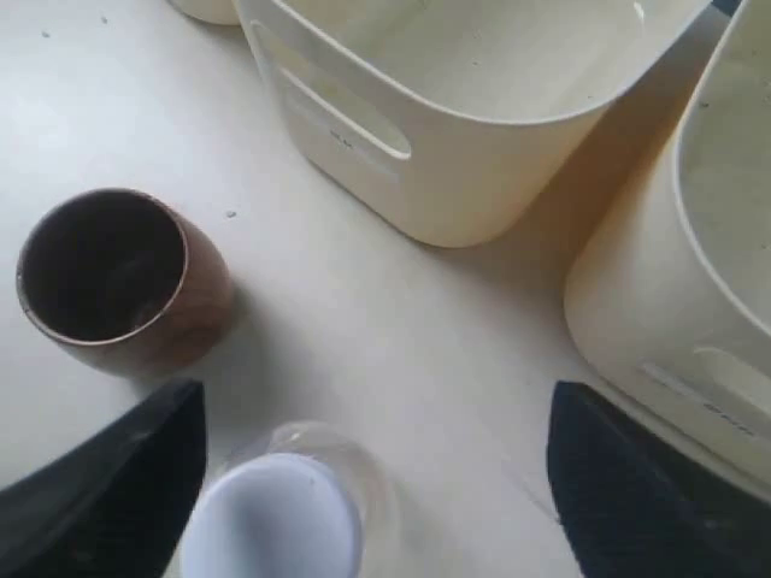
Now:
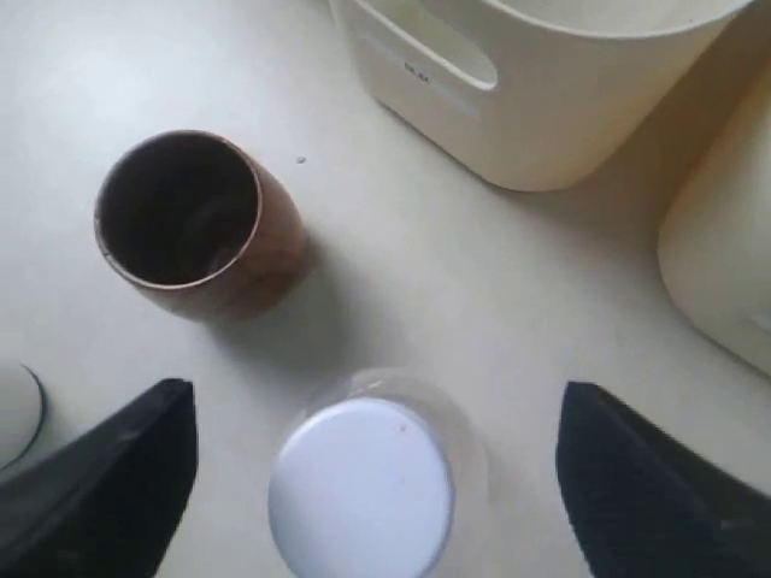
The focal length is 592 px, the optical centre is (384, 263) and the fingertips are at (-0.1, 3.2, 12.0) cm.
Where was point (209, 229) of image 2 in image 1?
[134, 283]
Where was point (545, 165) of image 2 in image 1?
[460, 225]
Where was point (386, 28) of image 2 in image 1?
[311, 99]
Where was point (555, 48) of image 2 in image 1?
[459, 130]
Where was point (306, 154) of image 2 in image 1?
[236, 209]
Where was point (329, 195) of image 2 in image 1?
[258, 249]
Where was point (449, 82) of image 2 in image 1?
[370, 150]
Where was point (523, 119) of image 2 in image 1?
[437, 186]
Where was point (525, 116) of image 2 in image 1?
[438, 183]
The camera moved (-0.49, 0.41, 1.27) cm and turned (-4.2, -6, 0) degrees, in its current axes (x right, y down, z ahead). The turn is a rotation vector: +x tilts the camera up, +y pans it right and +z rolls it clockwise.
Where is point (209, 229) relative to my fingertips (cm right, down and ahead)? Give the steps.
In image 1: (134, 283)
Lens distortion: small, but the shift is too small to rely on once the turn is undone
Estimated depth ≈ 28.4 cm
Right of the camera = (x - centre x) × depth / focal length = (209 - 384) × 28.4 / 592 = -8.4 cm
Down from the camera = (y - centre y) × depth / focal length = (229 - 263) × 28.4 / 592 = -1.6 cm
Offset = (right, down, depth) - fingertips = (-8.4, -1.6, 28.4) - (-0.1, 3.2, 12.0) = (-8.3, -4.8, 16.4) cm
Between the fingers? no
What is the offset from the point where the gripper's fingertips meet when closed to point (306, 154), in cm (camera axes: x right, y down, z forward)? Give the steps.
In image 1: (236, 209)
Lens distortion: small
With the camera's turn undone = (236, 209) rotated by (4.2, 6, 0) degrees = (299, 166)
Parallax in y = 166 - 154 = 12 px
Pixels from centre = 166 - 263 = -97 px
Depth = (focal length × move down - pixels from centre × move ahead) / parallax = (592 × 0.41 - (-97) × 1.27) / 12 = (242.72 - (-123.19)) / 12 = 365.91 / 12 = 30.5 cm
Right of the camera = (x - centre x) × depth / focal length = (306 - 384) × 30.5 / 592 = -4.0 cm
Down from the camera = (y - centre y) × depth / focal length = (154 - 263) × 30.5 / 592 = -5.6 cm
Offset = (right, down, depth) - fingertips = (-4.0, -5.6, 30.5) - (-0.1, 3.2, 12.0) = (-3.9, -8.8, 18.5) cm
Between the fingers? no
